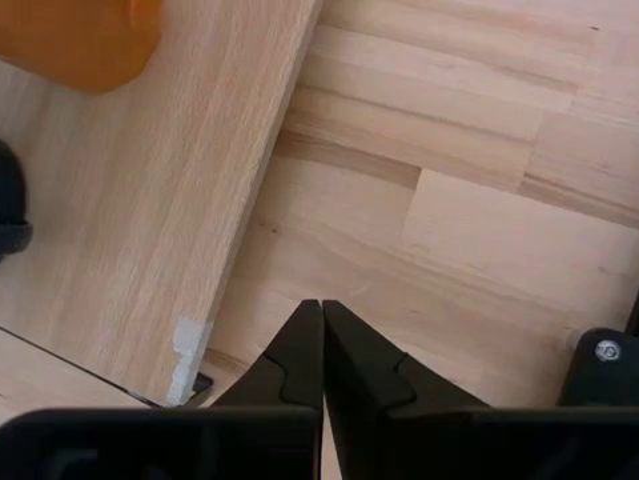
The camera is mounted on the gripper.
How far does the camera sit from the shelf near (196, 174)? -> 21.0 cm.
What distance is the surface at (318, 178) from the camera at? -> 24.8 cm.
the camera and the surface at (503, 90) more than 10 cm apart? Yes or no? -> Yes.
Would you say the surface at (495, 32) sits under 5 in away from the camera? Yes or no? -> No.
